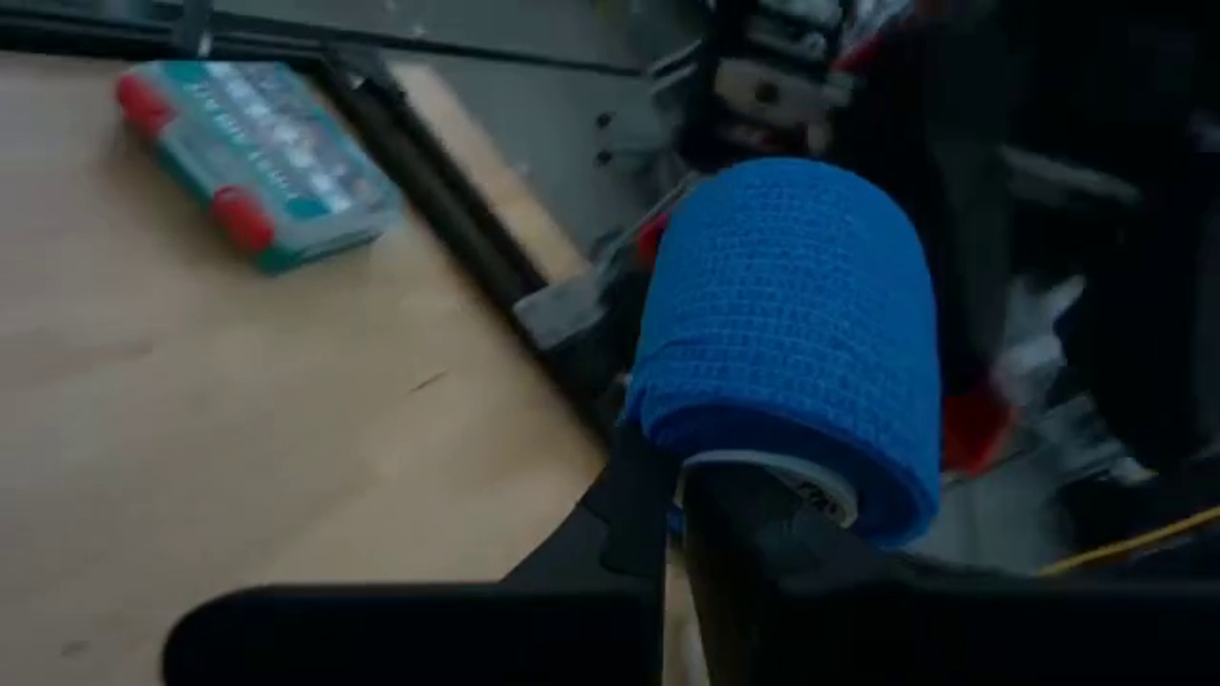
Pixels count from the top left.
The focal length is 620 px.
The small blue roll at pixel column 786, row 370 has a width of 4.8cm.
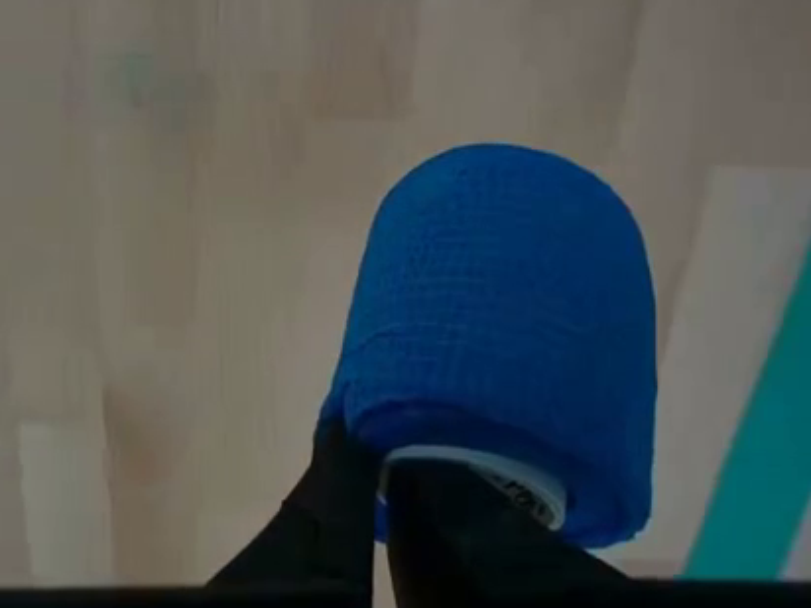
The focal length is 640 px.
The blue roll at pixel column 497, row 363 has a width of 4.9cm.
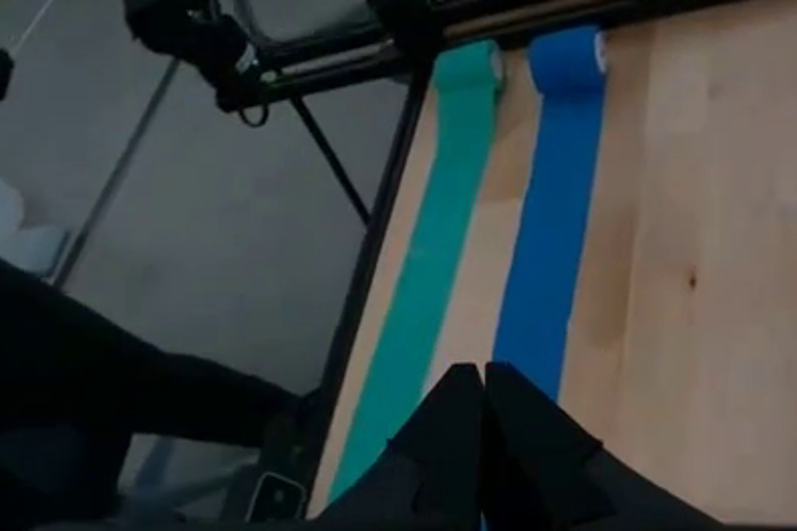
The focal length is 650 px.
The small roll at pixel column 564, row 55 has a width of 5.9cm.
